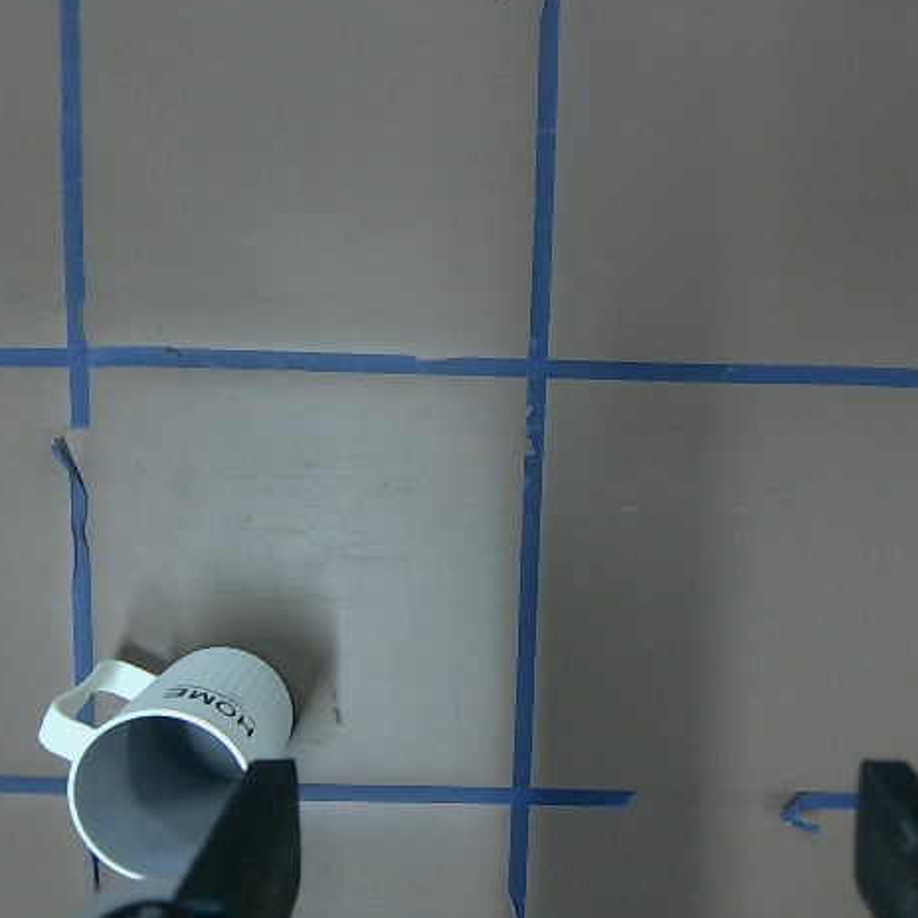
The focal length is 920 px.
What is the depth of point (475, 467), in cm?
49.1
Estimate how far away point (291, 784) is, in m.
0.14
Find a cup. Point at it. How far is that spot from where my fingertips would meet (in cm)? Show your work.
Where the fingertips would meet: at (570, 782), depth ≈ 16.0 cm
Cup: at (153, 776), depth ≈ 46.9 cm
Forward = object depth - fingertip depth = 46.9 - 16.0 = 30.9 cm
Right of the fingertips ≈ -19.1 cm
Down from the fingertips ≈ 10.9 cm
Total distance = √(forward² + right² + down²) = √(30.9² + (-19.1)² + 10.9²) = 37.9 cm
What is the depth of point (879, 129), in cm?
47.0
